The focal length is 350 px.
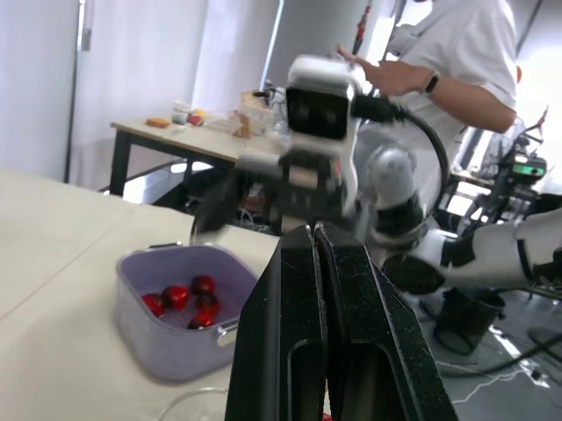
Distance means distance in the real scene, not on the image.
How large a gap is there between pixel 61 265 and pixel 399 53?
978mm

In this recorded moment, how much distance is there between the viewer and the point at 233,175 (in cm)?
23.0

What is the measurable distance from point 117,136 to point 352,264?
1334mm

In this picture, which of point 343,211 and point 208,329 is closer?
point 343,211

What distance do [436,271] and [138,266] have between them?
1.105 feet

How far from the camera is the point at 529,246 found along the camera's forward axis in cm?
31.4

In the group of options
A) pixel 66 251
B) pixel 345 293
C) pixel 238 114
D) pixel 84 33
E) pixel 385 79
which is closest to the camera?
pixel 345 293

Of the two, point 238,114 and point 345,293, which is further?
point 238,114

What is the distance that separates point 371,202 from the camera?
36.9 cm

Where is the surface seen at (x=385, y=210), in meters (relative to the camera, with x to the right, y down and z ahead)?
(0.108, -0.001, 0.366)

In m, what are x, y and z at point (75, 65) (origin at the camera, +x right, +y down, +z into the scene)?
(-0.673, -0.474, 1.107)

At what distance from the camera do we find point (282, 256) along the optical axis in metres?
0.074

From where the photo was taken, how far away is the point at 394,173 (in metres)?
0.342

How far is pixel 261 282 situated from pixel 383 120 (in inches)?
7.17

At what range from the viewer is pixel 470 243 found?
0.368m

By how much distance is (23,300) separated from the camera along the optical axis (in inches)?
14.85

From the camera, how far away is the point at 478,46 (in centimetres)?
87.3
